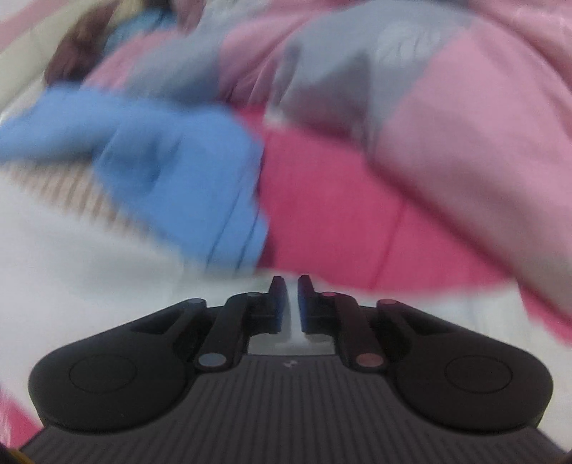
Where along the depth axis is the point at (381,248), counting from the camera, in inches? 6.0 in.
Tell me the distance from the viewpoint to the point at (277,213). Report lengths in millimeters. 187 mm.
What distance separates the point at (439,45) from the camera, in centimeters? 13.3 cm.
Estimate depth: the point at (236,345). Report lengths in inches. 2.5 in.
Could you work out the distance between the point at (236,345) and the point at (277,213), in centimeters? 12.9 cm.
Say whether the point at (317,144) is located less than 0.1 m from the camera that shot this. No.
